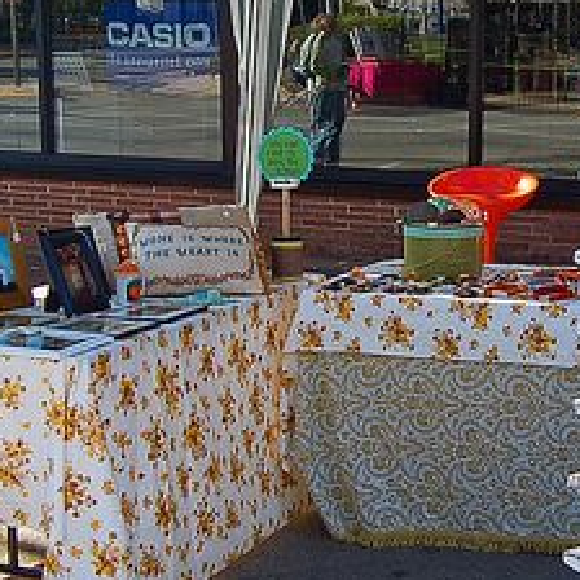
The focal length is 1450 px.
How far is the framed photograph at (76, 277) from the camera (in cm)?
515.8
